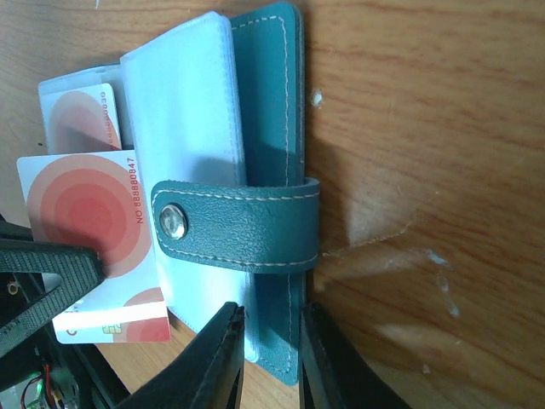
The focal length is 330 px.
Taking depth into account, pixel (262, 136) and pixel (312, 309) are 0.046 metres apart.
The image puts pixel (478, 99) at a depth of 0.060 metres.
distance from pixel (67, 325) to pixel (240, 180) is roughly 0.120 metres
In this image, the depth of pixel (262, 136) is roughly 0.087 metres.
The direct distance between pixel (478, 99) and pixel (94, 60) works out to 0.161 metres.
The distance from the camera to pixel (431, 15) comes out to 0.063 metres.
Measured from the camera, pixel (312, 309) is 0.085 metres away.
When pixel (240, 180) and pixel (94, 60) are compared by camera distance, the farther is pixel (94, 60).
